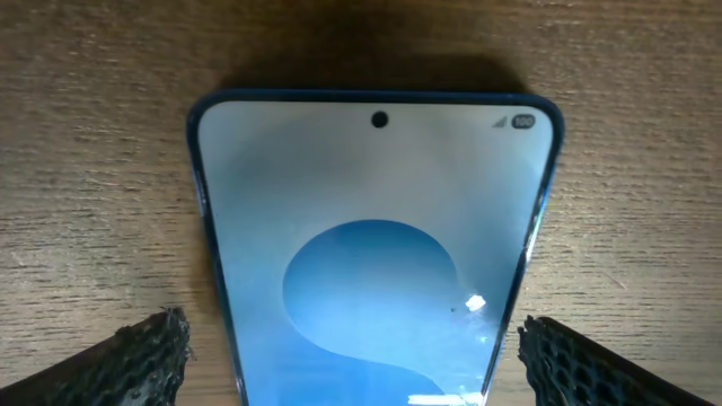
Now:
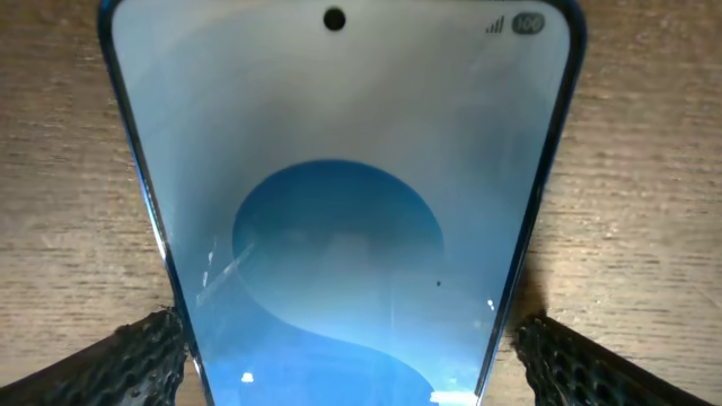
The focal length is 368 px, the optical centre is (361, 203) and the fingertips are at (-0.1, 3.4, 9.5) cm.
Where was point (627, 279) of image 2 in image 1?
[549, 267]
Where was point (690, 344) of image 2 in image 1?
[605, 320]
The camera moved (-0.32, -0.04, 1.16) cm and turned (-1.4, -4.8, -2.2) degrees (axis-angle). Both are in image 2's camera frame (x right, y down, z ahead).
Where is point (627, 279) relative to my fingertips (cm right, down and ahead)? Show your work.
Same point in image 1: (549, 267)
Lens distortion: small
With the camera's turn undone = (549, 267) rotated by (1.4, 4.8, 2.2) degrees = (586, 269)
Shift in x = 586 − 627 = -41 px
Pixels from centre = 586 − 361 = 225 px
Depth = (focal length × move right − pixels from centre × move ahead) / shift = (368 × (-0.32) − 225 × 1.16) / (-41) = (-117.76 − 261) / (-41) = -378.76 / (-41) = 9.2 cm
Right of the camera = (x − centre x) × depth / focal length = (627 − 361) × 9.2 / 368 = 6.6 cm
Down from the camera = (y − centre y) × depth / focal length = (279 − 203) × 9.2 / 368 = 1.9 cm
From the fingertips = (right, down, depth) − fingertips = (6.6, 1.9, 9.2) − (-0.1, 3.4, 9.5) = (6.7, -1.5, -0.3) cm
Between the fingers? no
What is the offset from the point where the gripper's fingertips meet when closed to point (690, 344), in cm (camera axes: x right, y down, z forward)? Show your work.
Same point in image 1: (605, 320)
Lens distortion: small
With the camera's turn undone = (605, 320) rotated by (1.4, 4.8, 2.2) degrees = (645, 327)
Shift in x = 645 − 690 = -45 px
Pixels from centre = 645 − 361 = 284 px
Depth = (focal length × move right − pixels from centre × move ahead) / shift = (368 × (-0.32) − 284 × 1.16) / (-45) = (-117.76 − 329.44) / (-45) = -447.2 / (-45) = 9.9 cm
Right of the camera ≈ 9.0 cm
Down from the camera ≈ 3.9 cm
From the fingertips = (right, down, depth) − fingertips = (9.0, 3.9, 9.9) − (-0.1, 3.4, 9.5) = (9.1, 0.5, 0.4) cm
Between the fingers? no
